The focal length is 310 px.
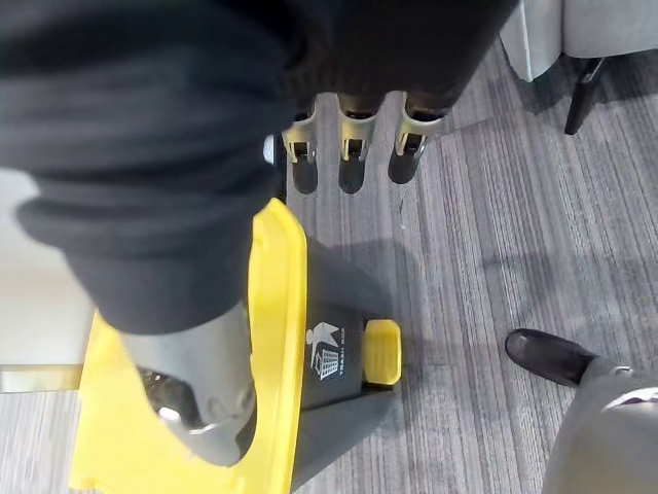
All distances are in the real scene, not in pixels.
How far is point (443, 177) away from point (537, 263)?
252 mm

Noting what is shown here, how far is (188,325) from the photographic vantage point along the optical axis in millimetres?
53

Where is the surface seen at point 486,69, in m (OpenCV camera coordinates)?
(0.366, -0.406, 0.680)

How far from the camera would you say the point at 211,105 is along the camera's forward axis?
0.043m

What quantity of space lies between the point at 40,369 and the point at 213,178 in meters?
0.503

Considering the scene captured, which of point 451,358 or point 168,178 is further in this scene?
point 451,358

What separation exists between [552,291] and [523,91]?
0.405m

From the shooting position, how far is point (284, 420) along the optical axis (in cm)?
25.8

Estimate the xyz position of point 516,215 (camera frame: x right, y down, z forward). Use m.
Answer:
(0.376, -0.078, 0.592)

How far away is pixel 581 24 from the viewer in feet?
1.218

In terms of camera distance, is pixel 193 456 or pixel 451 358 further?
pixel 451 358

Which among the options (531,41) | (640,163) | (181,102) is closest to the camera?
(181,102)

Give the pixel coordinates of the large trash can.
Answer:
[344, 364]

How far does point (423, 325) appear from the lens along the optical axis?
2.061 ft

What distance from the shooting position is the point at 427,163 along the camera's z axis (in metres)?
0.710

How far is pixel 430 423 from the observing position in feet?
1.905

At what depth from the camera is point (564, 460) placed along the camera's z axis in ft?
0.730

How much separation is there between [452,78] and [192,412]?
3.45 inches
